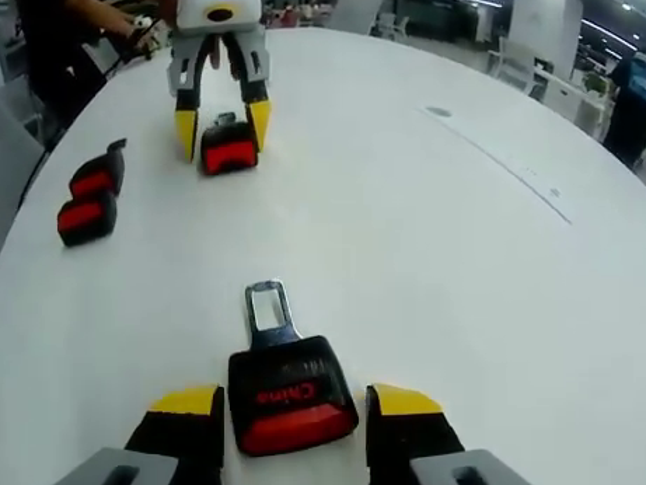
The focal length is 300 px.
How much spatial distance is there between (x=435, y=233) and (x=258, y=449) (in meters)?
0.192

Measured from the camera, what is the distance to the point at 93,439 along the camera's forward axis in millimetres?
96

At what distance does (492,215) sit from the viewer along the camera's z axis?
246mm

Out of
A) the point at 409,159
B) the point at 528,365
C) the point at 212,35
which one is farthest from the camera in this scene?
the point at 409,159

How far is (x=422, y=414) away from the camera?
81mm

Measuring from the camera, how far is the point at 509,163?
0.335 metres

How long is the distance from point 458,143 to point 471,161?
5.1 cm

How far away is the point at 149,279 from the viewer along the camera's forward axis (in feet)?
0.592

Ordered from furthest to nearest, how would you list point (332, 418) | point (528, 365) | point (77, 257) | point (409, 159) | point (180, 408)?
point (409, 159)
point (77, 257)
point (528, 365)
point (332, 418)
point (180, 408)

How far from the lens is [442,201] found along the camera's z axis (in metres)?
0.256

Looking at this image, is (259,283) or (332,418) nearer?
(332,418)

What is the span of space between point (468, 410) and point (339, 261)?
0.124 meters

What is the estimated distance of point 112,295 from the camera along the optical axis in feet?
0.551

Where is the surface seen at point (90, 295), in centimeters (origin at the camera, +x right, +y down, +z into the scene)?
(-16.8, 3.6, 16.6)

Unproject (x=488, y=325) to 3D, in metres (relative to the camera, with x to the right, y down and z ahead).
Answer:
(0.107, 0.050, 0.163)

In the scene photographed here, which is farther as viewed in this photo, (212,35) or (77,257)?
(212,35)

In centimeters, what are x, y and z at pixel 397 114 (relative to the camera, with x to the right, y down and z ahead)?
(12.0, -20.0, 42.7)

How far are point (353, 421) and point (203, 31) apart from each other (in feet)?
1.010

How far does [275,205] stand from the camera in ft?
0.793

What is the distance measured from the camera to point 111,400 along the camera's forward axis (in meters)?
0.115

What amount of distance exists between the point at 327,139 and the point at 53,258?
321 mm

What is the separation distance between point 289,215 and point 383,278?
9.0 centimetres

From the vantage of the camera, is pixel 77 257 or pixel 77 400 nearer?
pixel 77 400
